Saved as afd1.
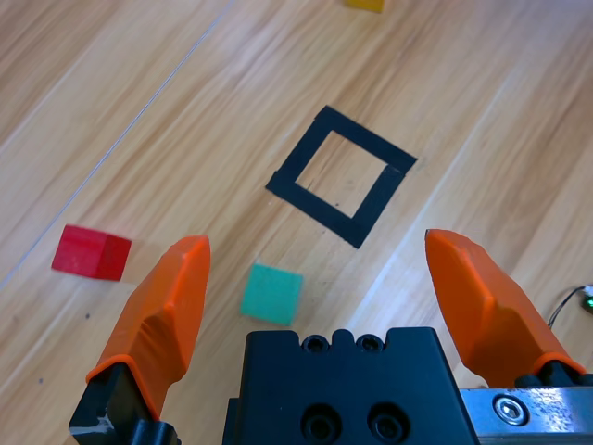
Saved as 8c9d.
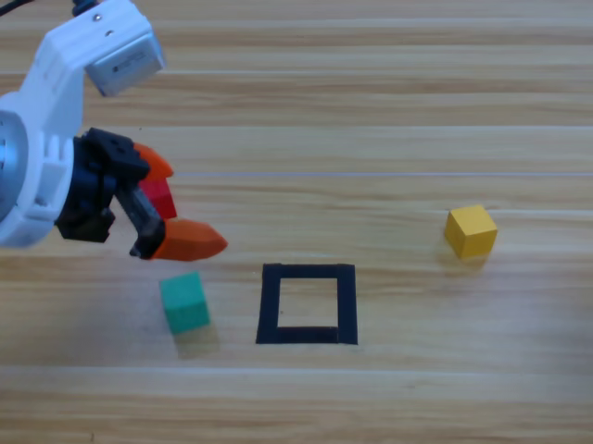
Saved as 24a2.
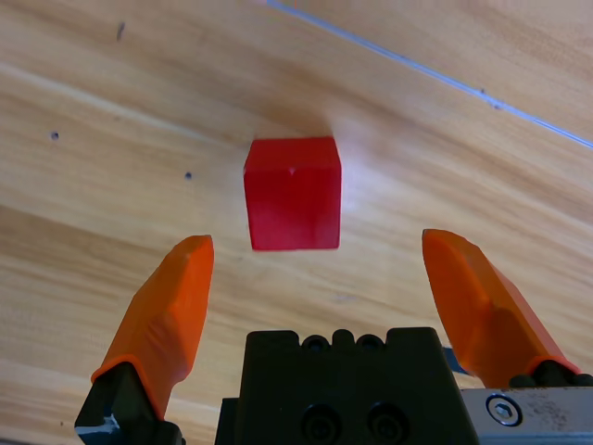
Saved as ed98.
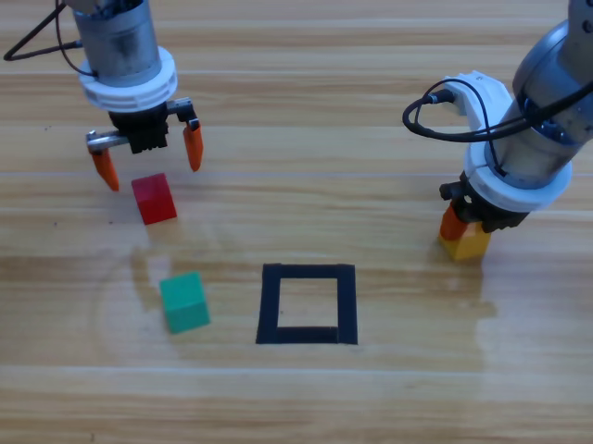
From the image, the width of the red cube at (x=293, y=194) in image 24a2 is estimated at 3.9 cm.
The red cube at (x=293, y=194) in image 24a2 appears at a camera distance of 15.0 cm.
